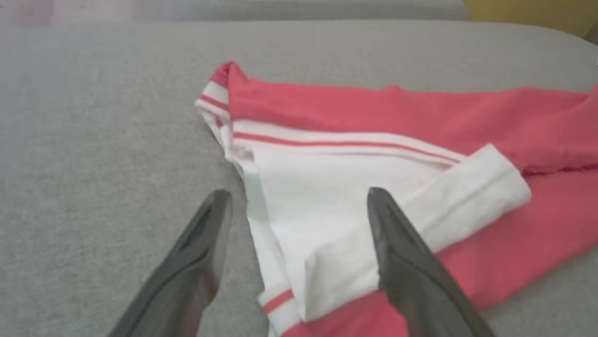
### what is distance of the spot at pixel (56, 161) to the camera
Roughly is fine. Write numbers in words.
Eighteen centimetres.

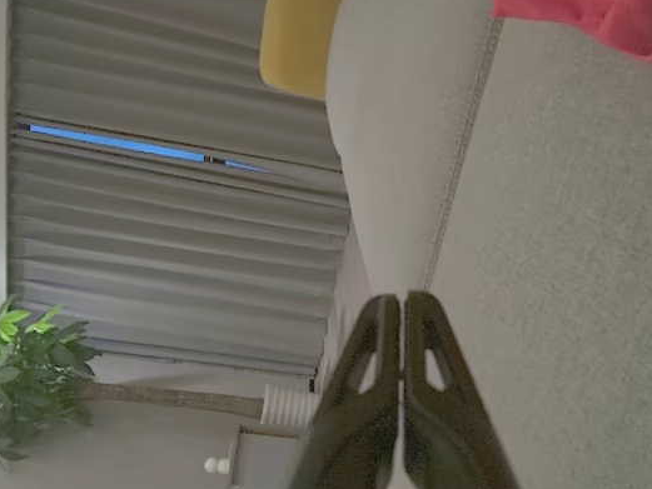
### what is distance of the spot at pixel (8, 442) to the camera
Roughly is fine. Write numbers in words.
Three hundred twenty-six centimetres.

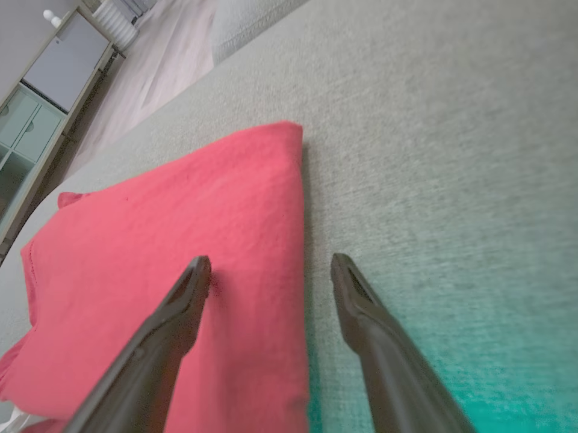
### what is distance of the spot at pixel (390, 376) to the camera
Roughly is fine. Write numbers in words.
Six centimetres.

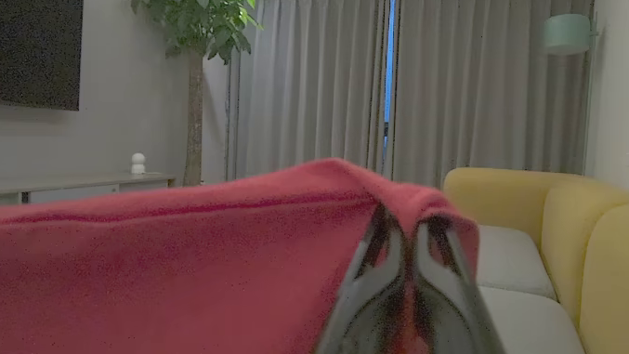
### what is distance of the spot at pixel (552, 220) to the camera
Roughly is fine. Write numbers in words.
One hundred eighty-nine centimetres.

